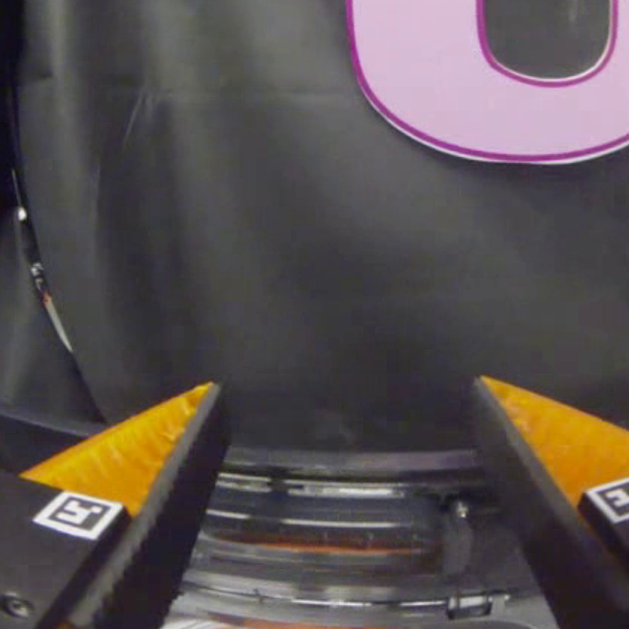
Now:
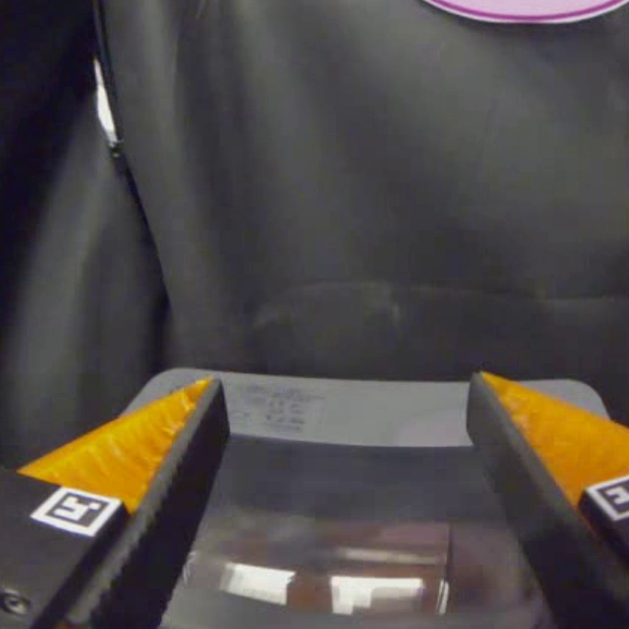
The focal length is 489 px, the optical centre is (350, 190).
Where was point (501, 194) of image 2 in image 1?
[466, 341]
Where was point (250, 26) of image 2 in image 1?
[188, 145]
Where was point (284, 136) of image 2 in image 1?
[226, 275]
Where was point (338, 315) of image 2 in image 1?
[285, 445]
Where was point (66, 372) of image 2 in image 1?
hidden
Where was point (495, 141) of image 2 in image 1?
[465, 289]
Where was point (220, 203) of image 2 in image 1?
[156, 344]
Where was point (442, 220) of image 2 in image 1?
[400, 364]
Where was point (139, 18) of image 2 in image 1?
[56, 139]
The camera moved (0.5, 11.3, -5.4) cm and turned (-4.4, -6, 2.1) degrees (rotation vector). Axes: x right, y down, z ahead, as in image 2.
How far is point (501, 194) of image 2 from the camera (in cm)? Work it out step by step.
Same point in image 1: (466, 341)
Lens distortion: too large to triangulate
Depth ≈ 46.0 cm
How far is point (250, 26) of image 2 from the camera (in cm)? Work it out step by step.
Same point in image 1: (188, 145)
Lens distortion: too large to triangulate
Depth ≈ 43.6 cm
